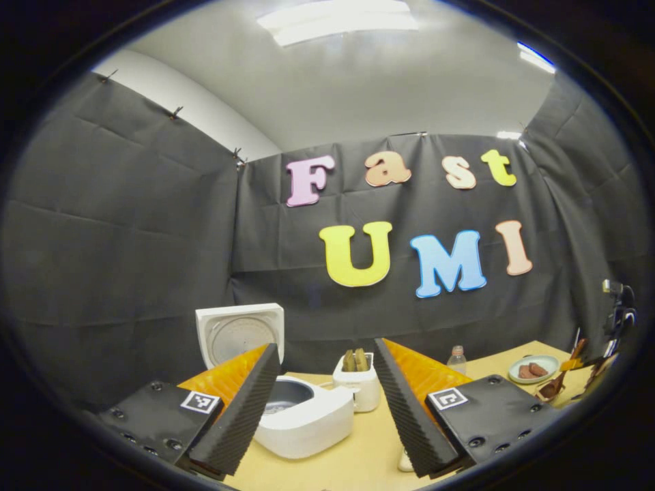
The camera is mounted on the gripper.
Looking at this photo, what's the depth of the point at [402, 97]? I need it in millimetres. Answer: 1897 millimeters
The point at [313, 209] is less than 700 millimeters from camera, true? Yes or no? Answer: no
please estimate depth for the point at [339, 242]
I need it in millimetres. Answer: 1066 millimeters
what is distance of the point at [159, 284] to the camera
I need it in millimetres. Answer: 737 millimeters
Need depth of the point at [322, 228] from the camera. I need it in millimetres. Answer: 1125 millimeters
